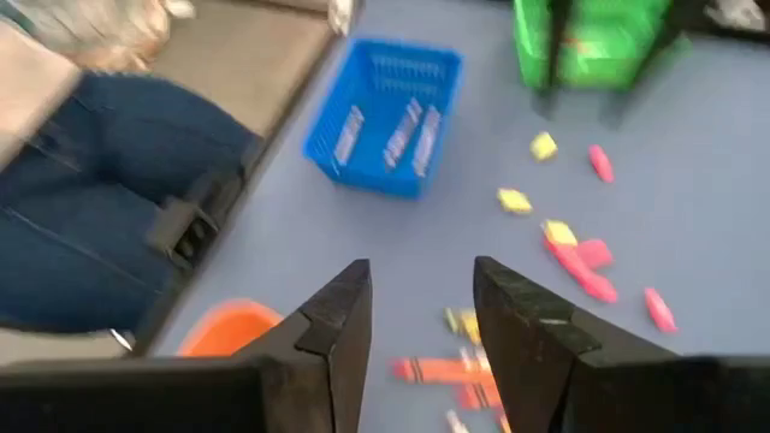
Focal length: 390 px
does the blue basket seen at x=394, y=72 fall within 17 inches of gripper tips
Answer yes or no.

Yes.

